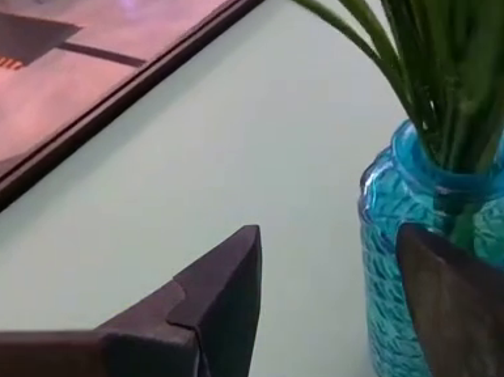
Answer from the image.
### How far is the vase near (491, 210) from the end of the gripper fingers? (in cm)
4.5

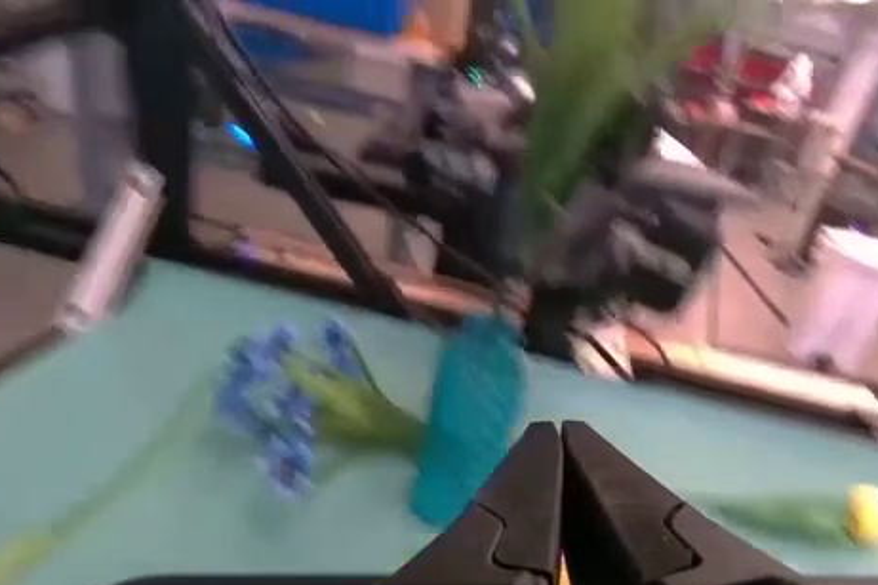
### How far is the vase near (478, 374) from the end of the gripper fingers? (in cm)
23.9

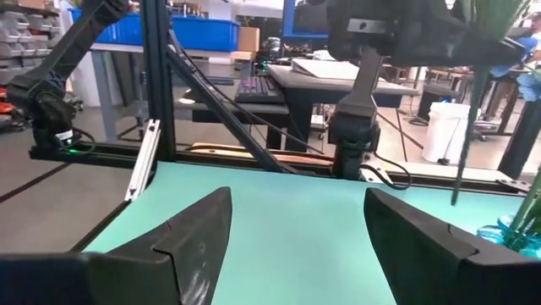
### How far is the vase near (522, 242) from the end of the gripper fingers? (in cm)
22.0

